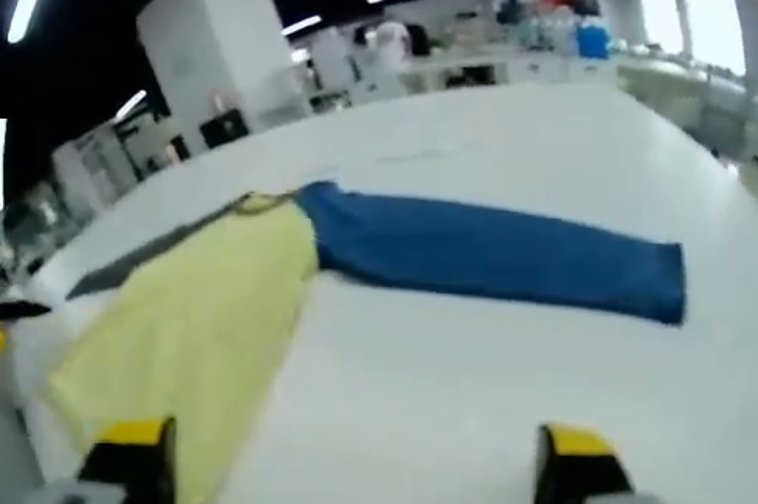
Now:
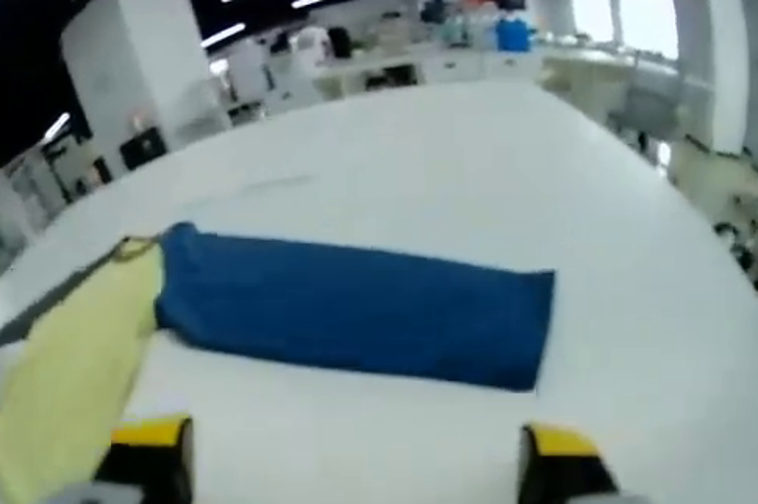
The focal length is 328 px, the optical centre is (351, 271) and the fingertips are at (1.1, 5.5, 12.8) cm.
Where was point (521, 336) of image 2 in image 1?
[665, 289]
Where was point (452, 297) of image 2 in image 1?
[609, 255]
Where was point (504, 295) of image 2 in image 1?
[643, 259]
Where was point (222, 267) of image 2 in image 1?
[380, 218]
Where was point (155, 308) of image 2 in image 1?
[317, 250]
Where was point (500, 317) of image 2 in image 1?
[644, 276]
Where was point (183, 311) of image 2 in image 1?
[354, 252]
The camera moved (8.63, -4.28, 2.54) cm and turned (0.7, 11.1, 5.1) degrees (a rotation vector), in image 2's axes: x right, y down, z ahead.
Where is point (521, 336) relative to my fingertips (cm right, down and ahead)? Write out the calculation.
Match in image 1: (665, 289)
Lens distortion: too large to triangulate
Depth by eye ≈ 16.1 cm
Right of the camera ≈ 9.4 cm
Down from the camera ≈ 3.6 cm
From the fingertips = (right, down, depth) − fingertips = (9.4, 3.6, 16.1) − (1.1, 5.5, 12.8) = (8.3, -1.9, 3.3) cm
Between the fingers? no
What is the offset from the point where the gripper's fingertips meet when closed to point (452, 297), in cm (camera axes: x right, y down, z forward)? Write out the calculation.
Match in image 1: (609, 255)
Lens distortion: too large to triangulate
Depth by eye ≈ 19.8 cm
Right of the camera ≈ 6.3 cm
Down from the camera ≈ 1.6 cm
From the fingertips = (right, down, depth) − fingertips = (6.3, 1.6, 19.8) − (1.1, 5.5, 12.8) = (5.2, -3.9, 7.0) cm
Between the fingers? no
